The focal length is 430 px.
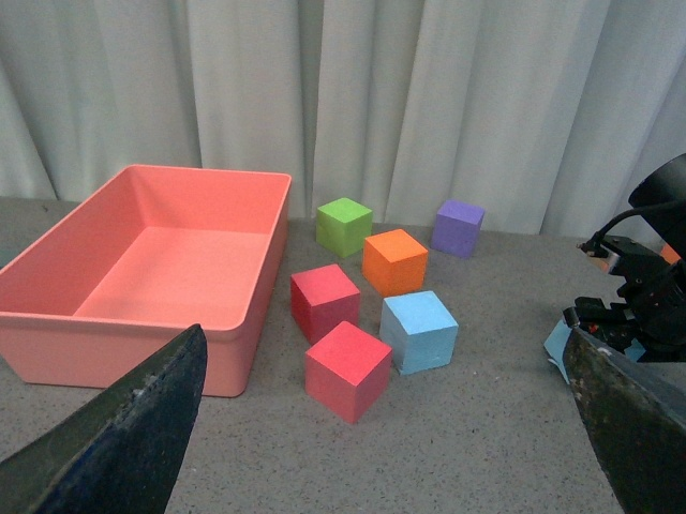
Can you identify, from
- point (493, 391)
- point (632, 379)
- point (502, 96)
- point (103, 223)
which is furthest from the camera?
point (502, 96)

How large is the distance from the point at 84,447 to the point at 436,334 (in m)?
0.395

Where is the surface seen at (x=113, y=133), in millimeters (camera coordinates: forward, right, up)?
(680, -367, 208)

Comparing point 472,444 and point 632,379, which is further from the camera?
point 472,444

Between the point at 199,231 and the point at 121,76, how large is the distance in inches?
9.62

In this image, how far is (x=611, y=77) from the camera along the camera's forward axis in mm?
599

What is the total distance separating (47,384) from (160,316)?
12.8cm

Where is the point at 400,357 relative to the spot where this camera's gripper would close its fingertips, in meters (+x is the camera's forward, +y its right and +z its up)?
(0.343, 0.050, -0.079)

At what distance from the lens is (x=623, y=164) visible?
2.119 feet

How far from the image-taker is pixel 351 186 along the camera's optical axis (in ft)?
2.271

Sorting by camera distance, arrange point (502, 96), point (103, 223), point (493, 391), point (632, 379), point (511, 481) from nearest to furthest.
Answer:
point (632, 379)
point (511, 481)
point (493, 391)
point (103, 223)
point (502, 96)

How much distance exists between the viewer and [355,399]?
14.79 inches

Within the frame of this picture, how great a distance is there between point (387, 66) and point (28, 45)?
1.705 ft

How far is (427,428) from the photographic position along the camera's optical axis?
0.396m

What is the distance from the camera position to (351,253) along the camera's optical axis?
639 millimetres

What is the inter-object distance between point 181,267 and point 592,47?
24.65 inches

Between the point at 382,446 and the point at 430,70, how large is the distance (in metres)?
0.476

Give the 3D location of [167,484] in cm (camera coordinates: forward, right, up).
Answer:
(8.3, -3.4, -4.3)

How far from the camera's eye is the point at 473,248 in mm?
641

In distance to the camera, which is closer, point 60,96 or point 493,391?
point 493,391

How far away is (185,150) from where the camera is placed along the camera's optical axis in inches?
26.99

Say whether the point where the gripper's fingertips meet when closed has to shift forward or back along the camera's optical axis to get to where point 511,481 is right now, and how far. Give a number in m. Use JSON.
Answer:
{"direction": "forward", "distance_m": 0.255}

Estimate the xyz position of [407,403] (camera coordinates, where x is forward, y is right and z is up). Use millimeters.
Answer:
(420, 64, -138)

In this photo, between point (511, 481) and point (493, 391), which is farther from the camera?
point (493, 391)

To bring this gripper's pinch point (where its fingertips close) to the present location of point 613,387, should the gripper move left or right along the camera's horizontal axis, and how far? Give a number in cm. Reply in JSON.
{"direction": "right", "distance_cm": 4.2}

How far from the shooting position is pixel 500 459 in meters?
0.373

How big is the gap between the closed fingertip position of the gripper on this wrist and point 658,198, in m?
0.332
